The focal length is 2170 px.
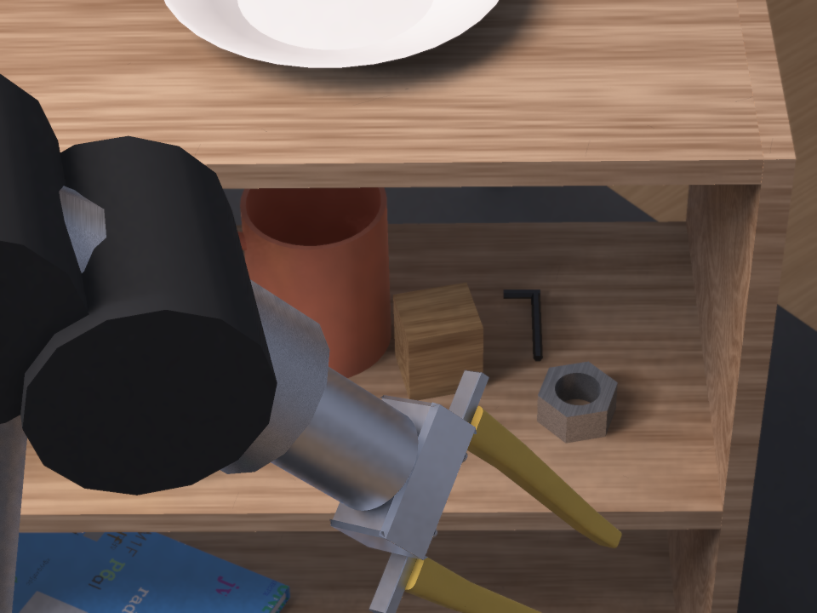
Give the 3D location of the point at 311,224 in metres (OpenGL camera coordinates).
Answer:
(-0.055, 0.046, -1.225)

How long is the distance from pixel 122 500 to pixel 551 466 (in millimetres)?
228

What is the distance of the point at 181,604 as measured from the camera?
1377mm

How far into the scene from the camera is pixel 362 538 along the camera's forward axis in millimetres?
888

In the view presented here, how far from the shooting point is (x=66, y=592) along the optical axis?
138.6 cm

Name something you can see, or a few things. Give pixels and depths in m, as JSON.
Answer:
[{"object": "nut", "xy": [577, 387], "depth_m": 1.185}]

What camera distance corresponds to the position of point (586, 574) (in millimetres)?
1404

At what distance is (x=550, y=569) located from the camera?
1408mm

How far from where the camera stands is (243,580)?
139.1 cm

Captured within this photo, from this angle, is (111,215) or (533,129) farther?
(533,129)

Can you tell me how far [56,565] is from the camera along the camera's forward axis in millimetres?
1403

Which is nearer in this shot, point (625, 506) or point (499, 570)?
point (625, 506)

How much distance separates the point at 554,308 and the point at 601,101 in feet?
0.86

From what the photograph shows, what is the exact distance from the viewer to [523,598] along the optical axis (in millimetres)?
1391

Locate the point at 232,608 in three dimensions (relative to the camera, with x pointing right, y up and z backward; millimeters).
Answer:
(-111, -191, -1374)

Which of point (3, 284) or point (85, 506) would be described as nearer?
point (3, 284)

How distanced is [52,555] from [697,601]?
16.88 inches

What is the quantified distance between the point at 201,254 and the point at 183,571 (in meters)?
0.67
